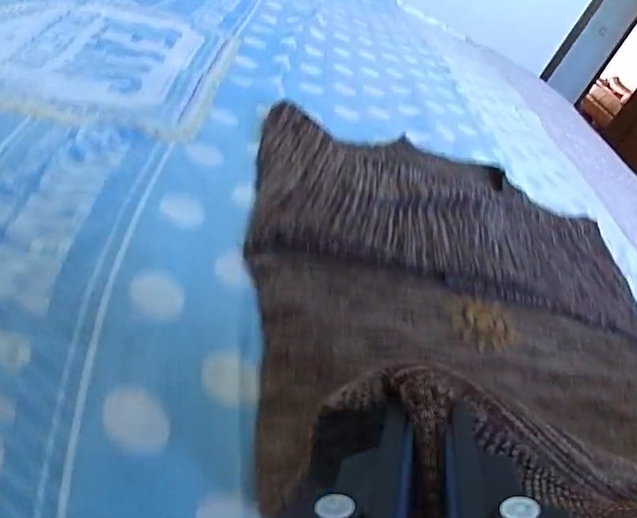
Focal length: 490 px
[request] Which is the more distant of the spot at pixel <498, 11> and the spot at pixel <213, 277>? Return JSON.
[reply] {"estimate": "spot at pixel <498, 11>"}
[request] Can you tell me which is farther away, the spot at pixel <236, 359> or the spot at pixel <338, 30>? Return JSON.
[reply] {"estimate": "spot at pixel <338, 30>"}
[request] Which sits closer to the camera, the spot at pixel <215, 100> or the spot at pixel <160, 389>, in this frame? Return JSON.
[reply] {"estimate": "spot at pixel <160, 389>"}
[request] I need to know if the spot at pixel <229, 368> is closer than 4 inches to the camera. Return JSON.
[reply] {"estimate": false}
